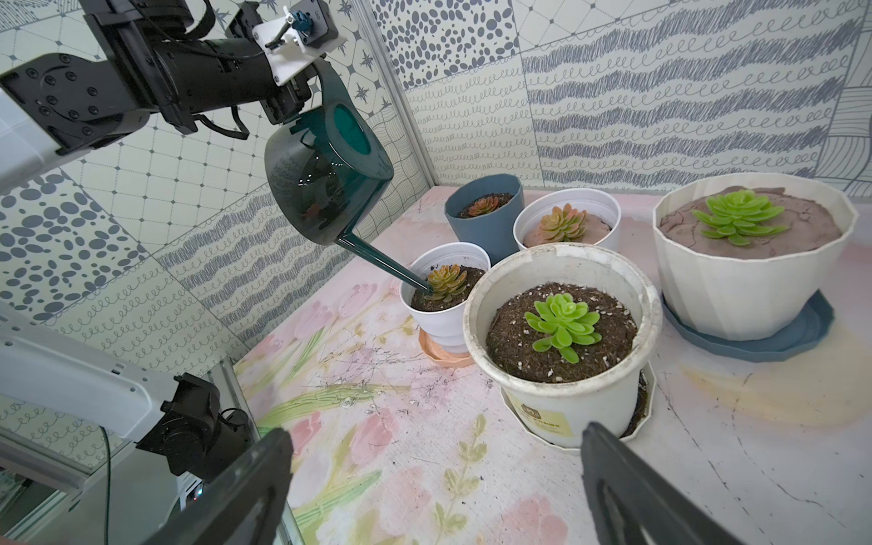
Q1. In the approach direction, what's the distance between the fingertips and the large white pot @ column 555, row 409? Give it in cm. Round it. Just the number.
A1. 12

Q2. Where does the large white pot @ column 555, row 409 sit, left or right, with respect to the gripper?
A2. right

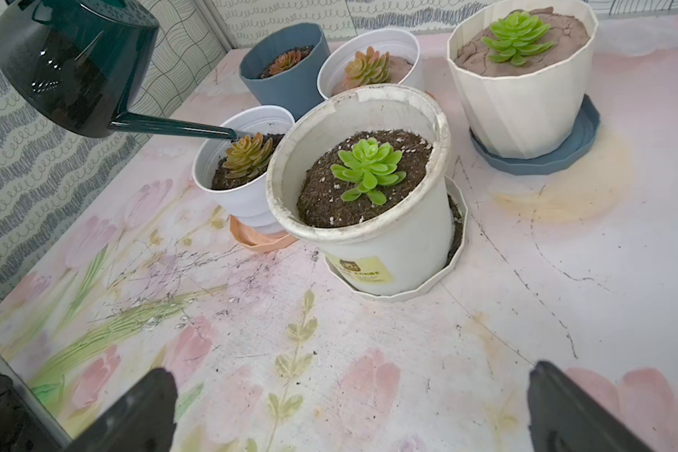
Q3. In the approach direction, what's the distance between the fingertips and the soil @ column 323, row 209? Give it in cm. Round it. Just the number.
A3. 23

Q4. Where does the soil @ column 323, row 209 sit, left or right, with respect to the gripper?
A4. left

